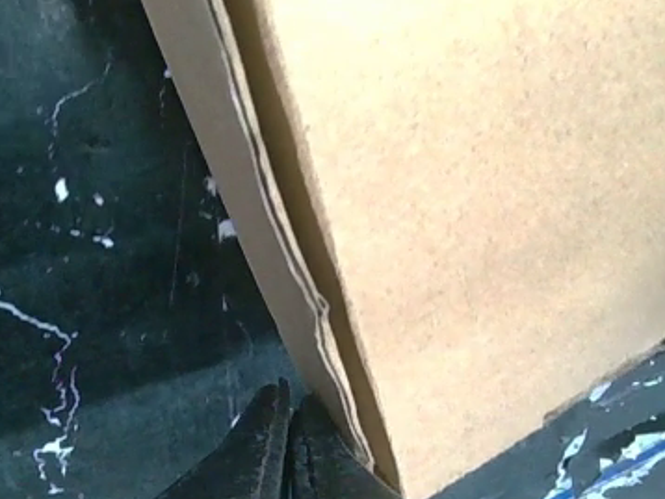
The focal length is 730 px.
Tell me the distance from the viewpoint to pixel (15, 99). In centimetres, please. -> About 11.0 cm.
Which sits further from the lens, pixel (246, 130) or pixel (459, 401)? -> Pixel (459, 401).
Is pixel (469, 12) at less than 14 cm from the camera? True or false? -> True.
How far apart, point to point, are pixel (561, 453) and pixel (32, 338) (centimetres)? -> About 21.2 cm.
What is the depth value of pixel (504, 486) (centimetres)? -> About 26.7 cm.
